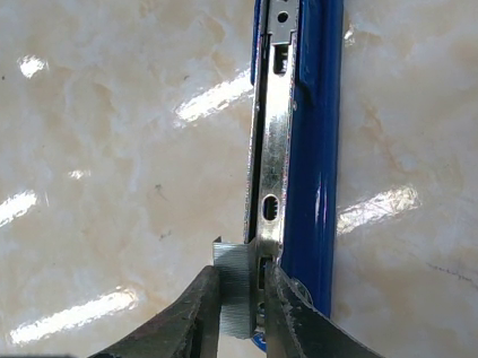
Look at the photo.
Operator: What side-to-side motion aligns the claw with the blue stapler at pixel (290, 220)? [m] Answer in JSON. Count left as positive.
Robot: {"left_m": -0.017}
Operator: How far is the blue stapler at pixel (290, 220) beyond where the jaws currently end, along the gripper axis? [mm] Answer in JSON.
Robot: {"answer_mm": 23}
